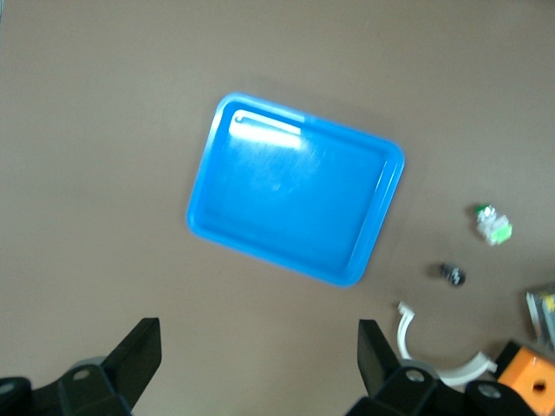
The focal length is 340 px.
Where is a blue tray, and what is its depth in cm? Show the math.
Location: (293, 191)
Endpoints: (202, 159), (382, 219)
Span in pixels = √((382 - 202)² + (219 - 159)²) = 190 px
Actual span ≈ 33.1 cm
Depth = focal length × actual span / span in pixels = 340 × 33.1 / 190 = 59.2 cm
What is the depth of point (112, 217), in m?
0.656
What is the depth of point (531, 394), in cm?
55.1
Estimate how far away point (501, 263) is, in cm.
58.7
